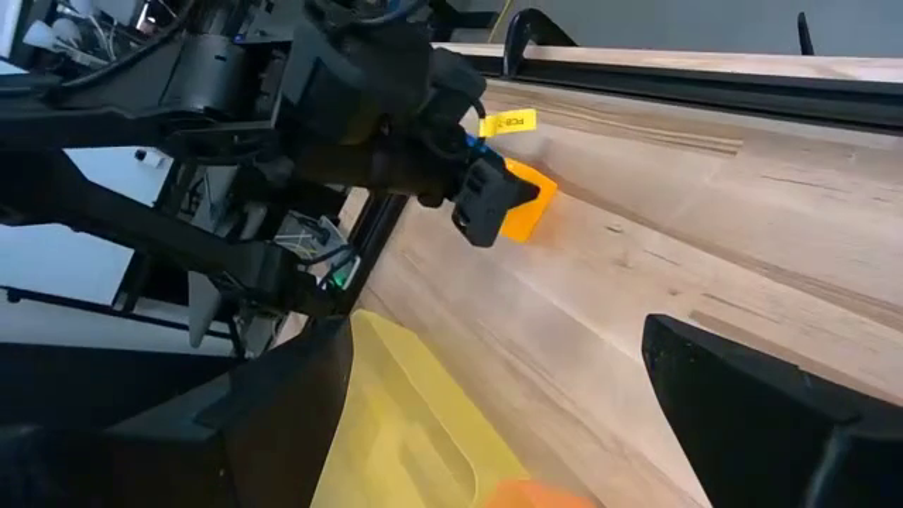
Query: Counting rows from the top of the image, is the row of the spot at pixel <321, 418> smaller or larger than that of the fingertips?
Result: The row number is larger for the spot at pixel <321, 418>.
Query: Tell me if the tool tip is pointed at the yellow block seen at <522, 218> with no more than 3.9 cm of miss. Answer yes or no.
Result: no
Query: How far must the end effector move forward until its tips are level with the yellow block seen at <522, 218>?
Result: About 31 cm, forward only.
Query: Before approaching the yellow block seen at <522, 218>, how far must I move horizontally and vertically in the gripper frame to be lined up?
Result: It's 4 cm right and 6 cm down.
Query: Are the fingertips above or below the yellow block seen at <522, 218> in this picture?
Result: In the picture, the fingertips are below the yellow block seen at <522, 218>.
